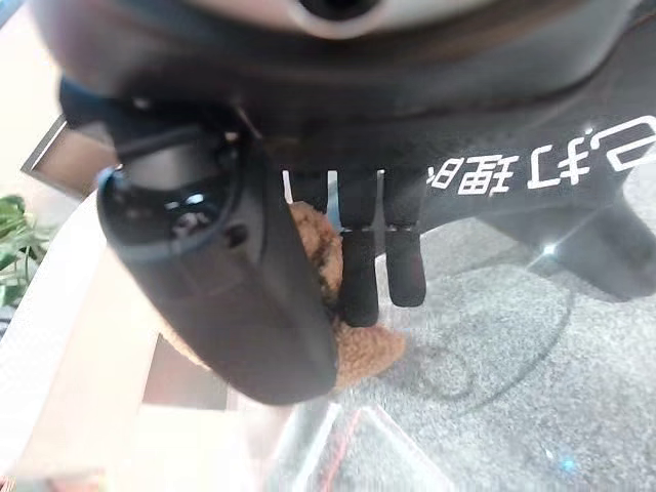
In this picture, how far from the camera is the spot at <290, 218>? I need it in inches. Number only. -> 2.5
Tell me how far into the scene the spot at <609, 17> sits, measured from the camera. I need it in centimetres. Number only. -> 4.6
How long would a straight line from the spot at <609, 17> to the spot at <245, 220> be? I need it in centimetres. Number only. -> 6.6
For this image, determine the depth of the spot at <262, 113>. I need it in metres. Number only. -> 0.053
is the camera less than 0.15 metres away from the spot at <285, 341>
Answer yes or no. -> yes
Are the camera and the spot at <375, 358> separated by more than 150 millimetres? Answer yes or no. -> no
